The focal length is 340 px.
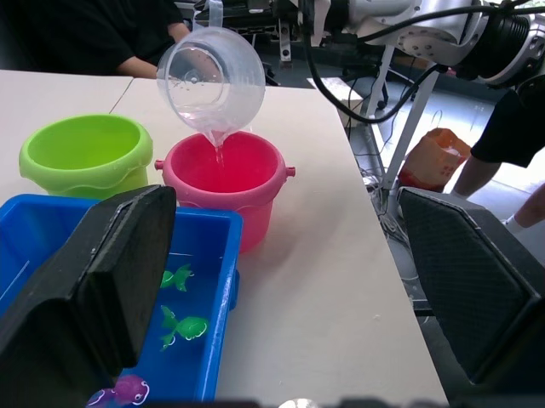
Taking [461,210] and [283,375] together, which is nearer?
[461,210]

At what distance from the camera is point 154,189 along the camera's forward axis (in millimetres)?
83

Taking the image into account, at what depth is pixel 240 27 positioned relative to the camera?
0.333 metres

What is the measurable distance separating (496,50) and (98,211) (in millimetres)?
371

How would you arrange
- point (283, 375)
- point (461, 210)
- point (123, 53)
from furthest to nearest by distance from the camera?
point (123, 53), point (283, 375), point (461, 210)

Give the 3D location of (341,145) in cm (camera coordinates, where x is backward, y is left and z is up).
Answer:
(-54.2, -11.2, 9.3)

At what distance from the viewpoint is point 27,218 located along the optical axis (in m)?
0.287

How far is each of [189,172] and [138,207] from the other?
0.281 metres

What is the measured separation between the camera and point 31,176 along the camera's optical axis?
296 millimetres

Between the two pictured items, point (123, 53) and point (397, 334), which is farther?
point (123, 53)

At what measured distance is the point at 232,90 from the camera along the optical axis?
32.0 cm

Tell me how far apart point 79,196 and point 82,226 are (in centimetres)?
27.7

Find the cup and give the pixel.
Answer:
(211,80)

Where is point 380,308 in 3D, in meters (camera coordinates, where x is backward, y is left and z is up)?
(-0.310, -0.100, -0.097)

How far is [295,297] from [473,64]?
0.286 meters

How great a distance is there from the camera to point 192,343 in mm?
258

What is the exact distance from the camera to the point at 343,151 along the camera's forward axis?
20.80 inches

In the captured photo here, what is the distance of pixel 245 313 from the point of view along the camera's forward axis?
0.954 ft
